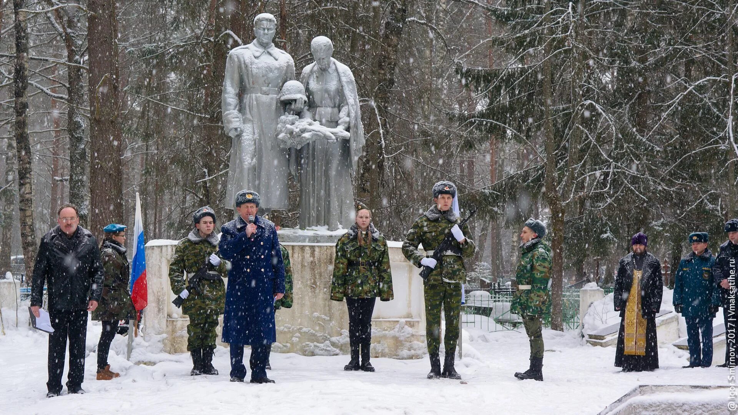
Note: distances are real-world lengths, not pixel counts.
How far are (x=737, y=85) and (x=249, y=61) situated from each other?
11.3 metres

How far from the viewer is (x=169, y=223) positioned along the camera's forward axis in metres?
18.4

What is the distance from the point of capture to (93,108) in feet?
42.0

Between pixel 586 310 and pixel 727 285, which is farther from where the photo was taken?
pixel 586 310

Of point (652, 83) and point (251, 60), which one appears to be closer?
point (251, 60)

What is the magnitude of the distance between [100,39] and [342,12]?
5108 mm

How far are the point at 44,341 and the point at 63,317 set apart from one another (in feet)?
22.5

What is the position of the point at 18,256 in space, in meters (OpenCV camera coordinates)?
(-18.45, 2.59, 40.84)

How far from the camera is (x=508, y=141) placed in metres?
17.6

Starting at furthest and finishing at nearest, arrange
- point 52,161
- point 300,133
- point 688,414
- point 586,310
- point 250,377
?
1. point 52,161
2. point 586,310
3. point 300,133
4. point 250,377
5. point 688,414

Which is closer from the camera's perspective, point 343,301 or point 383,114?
point 343,301

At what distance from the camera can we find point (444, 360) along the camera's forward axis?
23.4 ft

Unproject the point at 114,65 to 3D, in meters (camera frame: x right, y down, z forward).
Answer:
(-4.24, -2.37, 12.95)

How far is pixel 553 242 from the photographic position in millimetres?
15625

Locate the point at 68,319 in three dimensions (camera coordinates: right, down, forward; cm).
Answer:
(-254, 94, 654)

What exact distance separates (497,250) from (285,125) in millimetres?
26093

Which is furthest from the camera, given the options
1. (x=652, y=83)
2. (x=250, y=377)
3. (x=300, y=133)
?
(x=652, y=83)

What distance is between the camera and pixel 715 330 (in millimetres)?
10180

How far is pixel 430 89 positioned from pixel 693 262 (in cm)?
827

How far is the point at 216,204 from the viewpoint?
15.9 meters

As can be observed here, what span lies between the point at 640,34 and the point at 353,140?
11279 mm

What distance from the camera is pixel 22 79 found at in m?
14.9

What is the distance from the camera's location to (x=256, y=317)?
6.38 meters
